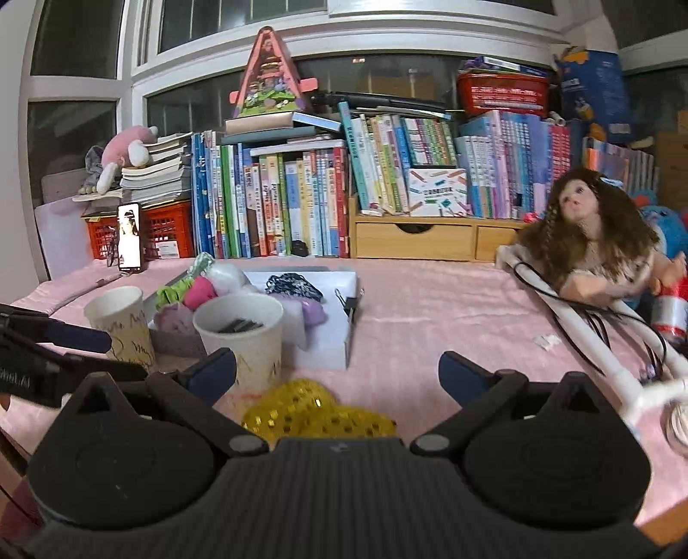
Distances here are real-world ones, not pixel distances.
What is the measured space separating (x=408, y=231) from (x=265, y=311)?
16.83 inches

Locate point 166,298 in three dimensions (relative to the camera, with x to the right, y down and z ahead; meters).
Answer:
(-0.218, 0.030, 0.360)

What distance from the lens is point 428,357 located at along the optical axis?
0.33 meters

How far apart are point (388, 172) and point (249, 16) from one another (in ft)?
2.39

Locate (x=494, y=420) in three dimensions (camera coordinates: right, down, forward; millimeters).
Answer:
(38, 36, 66)

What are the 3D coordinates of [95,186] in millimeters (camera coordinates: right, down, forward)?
(-665, -238, 659)

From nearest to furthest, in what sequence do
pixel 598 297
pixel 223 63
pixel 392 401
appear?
pixel 392 401
pixel 598 297
pixel 223 63

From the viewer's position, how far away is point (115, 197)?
655mm

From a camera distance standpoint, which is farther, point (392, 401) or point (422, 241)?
point (422, 241)

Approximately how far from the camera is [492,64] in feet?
1.69

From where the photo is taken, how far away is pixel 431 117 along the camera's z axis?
1.988 feet

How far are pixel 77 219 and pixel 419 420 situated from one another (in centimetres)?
95.3

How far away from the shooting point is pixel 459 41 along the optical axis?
2.026 feet

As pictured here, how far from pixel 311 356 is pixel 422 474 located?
0.910 feet

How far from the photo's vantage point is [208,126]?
909 mm

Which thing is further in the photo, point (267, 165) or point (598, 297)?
point (267, 165)

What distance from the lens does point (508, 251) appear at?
0.55 metres

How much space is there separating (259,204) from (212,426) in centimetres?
67.3

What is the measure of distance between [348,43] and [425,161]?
0.39 metres

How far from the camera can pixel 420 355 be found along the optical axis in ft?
1.10

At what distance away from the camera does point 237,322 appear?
278 millimetres

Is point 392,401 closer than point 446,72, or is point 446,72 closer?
point 392,401

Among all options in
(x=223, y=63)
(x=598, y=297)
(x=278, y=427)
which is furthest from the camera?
(x=223, y=63)
